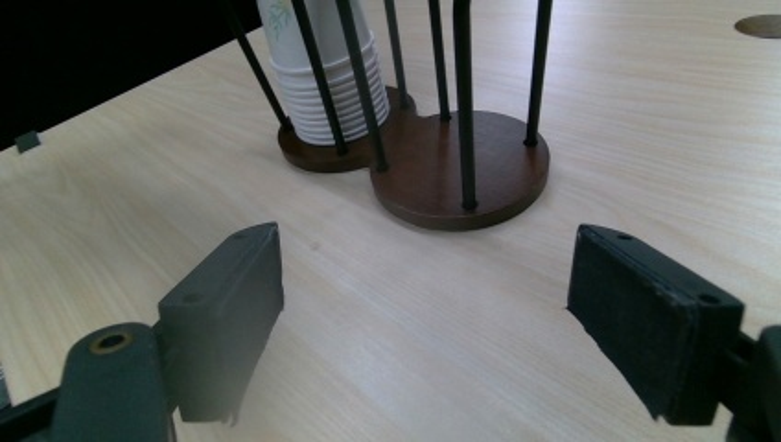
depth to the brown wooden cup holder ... 0.192 m
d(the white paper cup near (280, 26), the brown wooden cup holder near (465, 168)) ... 0.136 m
